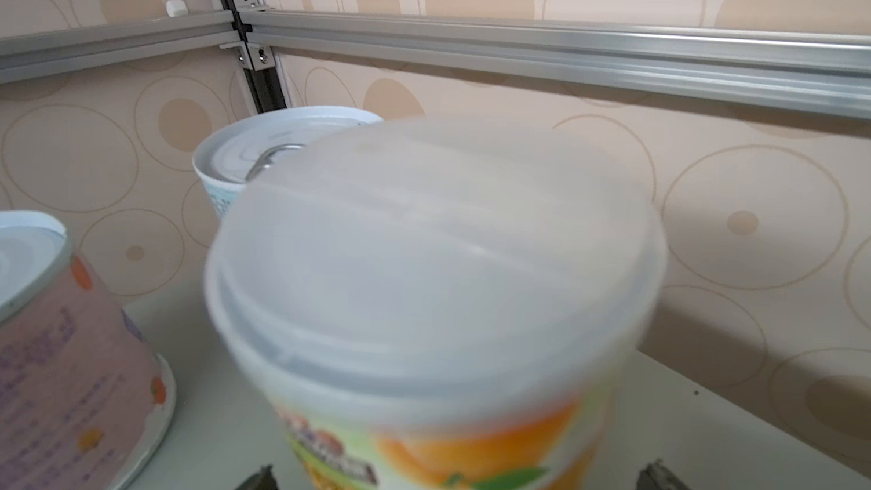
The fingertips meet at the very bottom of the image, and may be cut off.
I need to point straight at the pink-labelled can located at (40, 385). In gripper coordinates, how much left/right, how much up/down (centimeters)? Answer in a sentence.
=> The alignment correction needed for the pink-labelled can located at (40, 385) in the gripper frame is 10.1 centimeters left and 2.1 centimeters up.
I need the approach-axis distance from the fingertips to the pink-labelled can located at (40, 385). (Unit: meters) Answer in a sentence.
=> Along the gripper's pointing direction, the pink-labelled can located at (40, 385) lies ahead of the fingertips by 0.012 meters.
